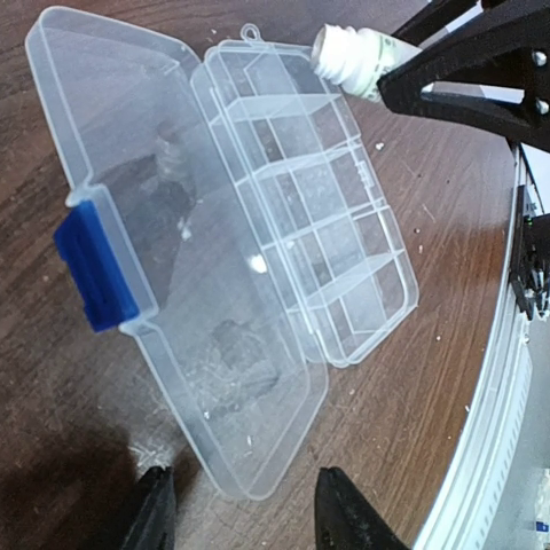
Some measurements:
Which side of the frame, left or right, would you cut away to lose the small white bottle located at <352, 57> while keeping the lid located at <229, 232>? right
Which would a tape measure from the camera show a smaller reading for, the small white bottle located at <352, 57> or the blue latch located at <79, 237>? the blue latch
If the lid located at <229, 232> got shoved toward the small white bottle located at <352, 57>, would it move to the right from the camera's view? yes
